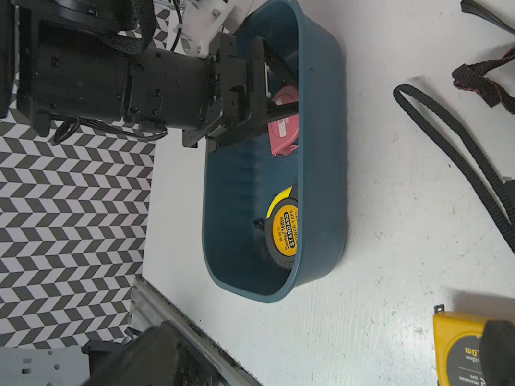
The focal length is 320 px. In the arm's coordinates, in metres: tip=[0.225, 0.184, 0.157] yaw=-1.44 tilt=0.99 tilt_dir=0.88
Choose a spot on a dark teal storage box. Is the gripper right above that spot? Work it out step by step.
Dark teal storage box: pixel (320, 159)
Where the gripper would land: (480, 276)
Error right in the image ≈ -0.094 m
Error up in the image ≈ 0.073 m
Image right, in the arm's axes = (cos(yaw), sin(yaw)) = (cos(-1.44), sin(-1.44)) = (0.130, -0.991)
Image up, in the arm's axes = (-sin(yaw), cos(yaw)) = (0.991, 0.130)
Move = error right * image right + error up * image up = -0.094 * (0.130, -0.991) + 0.073 * (0.991, 0.130) = (0.060, 0.103) m
New position = tip + move = (0.225, 0.184) + (0.060, 0.103) = (0.285, 0.287) m
Distance to move = sqrt(0.060^2 + 0.103^2) = 0.119 m
Lined up (within 0.02 m)? 0.119 >= 0.02, so no
